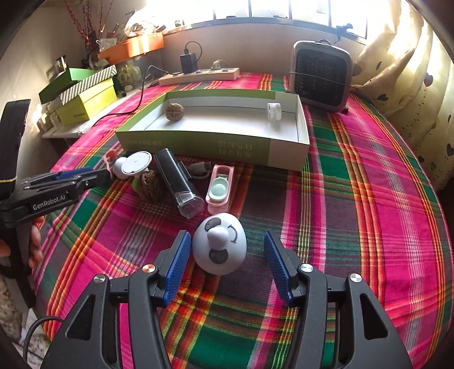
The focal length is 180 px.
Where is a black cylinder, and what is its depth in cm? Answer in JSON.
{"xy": [179, 182], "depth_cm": 13.4}
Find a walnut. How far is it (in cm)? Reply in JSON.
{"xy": [174, 111], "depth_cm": 24.7}
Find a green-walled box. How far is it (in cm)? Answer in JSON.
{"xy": [199, 142], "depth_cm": 17.6}
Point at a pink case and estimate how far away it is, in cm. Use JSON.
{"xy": [220, 189], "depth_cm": 13.5}
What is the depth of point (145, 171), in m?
0.153
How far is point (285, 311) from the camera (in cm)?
9.1
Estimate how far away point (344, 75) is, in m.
0.196
